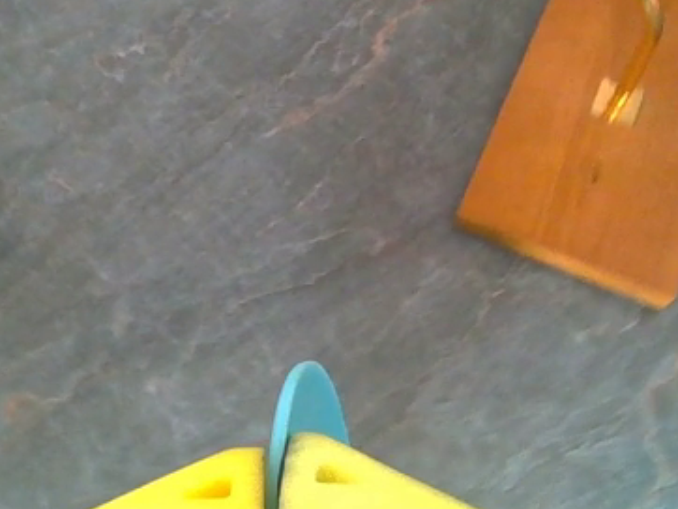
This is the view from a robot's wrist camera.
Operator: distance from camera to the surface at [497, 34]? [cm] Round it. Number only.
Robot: 49
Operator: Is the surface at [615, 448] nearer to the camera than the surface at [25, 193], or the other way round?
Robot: surface at [615, 448]
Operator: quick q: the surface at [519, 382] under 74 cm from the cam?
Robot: yes
